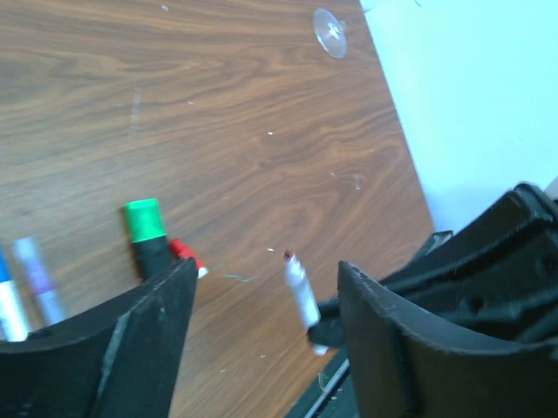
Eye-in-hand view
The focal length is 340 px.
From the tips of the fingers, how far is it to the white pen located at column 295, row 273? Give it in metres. roughly 0.015 m
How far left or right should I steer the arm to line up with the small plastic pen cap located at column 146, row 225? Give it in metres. It comes to 0.102 m left.
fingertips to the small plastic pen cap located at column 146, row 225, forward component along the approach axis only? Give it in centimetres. The small plastic pen cap located at column 146, row 225: 9.2 cm.
